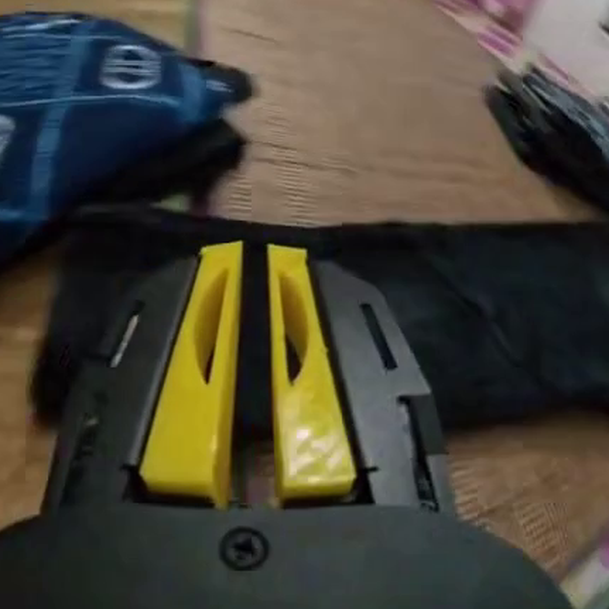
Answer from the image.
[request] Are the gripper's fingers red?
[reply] No, the gripper's fingers are yellow.
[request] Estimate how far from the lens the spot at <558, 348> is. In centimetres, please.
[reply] 35.9 centimetres
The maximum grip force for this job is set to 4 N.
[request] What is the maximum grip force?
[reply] The maximum grip force is 4 N.
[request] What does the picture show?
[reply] It shows a yellow-fingered gripper over dark folded fabric on a tan woven surface, with other cloth items nearby.
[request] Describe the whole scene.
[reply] A gripper with yellow fingers points toward a long, dark piece of folded fabric on a tan woven surface. A blue patterned cloth item lies at the upper left, and a blurry dark bundle sits at the upper right. Parts of a pink and white patterned surface show near the edges.
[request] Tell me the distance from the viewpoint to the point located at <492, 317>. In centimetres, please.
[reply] 35.1 centimetres
